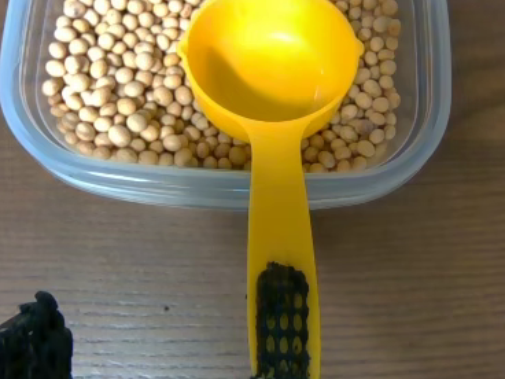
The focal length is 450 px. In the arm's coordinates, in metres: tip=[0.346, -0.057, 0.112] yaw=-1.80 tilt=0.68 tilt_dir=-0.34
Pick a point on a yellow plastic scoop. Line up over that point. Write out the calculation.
Yellow plastic scoop: pixel (271, 51)
Spot straight below the gripper: (259, 313)
Gap right in the picture ~ 0.006 m
Gap up in the picture ~ 0.103 m
Picture right, in the arm's axes = (cos(yaw), sin(yaw)) = (cos(-1.80), sin(-1.80)) = (-0.227, -0.974)
Picture up, in the arm's axes = (-sin(yaw), cos(yaw)) = (0.974, -0.227)
Move = gap right * picture right + gap up * picture up = 0.006 * (-0.227, -0.974) + 0.103 * (0.974, -0.227) = (0.099, -0.029) m
New position = tip + move = (0.346, -0.057) + (0.099, -0.029) = (0.445, -0.086) m
Length of the move = sqrt(0.099**2 + (-0.029)**2) = 0.103 m
Already lined up (within 0.02 m)? 0.103 >= 0.02, so no
